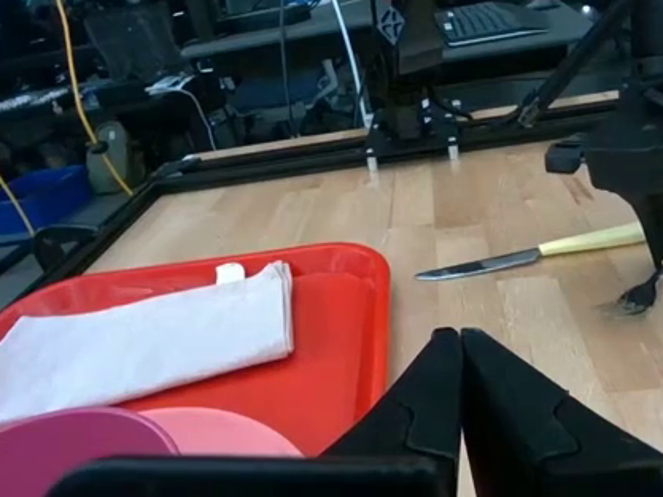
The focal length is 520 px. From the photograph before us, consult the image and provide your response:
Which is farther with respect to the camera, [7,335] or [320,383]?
[7,335]

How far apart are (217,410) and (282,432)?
1.62 inches

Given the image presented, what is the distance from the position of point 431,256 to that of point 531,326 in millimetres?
131

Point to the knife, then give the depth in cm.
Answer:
(519,261), 41.3 cm

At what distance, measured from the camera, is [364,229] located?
0.533 metres

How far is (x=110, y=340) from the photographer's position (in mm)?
430

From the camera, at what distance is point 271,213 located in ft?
2.027

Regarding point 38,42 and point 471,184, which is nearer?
point 471,184

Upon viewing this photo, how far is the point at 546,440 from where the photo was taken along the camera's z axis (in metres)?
0.058

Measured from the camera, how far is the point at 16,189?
305.3cm

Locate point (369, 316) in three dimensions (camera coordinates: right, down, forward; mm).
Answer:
(30, 52, 391)

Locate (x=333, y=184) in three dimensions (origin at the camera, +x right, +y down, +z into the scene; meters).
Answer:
(0.004, -0.080, 0.656)

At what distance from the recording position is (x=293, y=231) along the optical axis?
567 mm

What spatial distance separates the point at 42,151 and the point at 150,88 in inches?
74.60

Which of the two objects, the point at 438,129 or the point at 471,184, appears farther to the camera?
the point at 438,129

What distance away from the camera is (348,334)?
0.385 m

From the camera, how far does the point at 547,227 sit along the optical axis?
0.454 m

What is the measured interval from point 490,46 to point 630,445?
3.058 feet
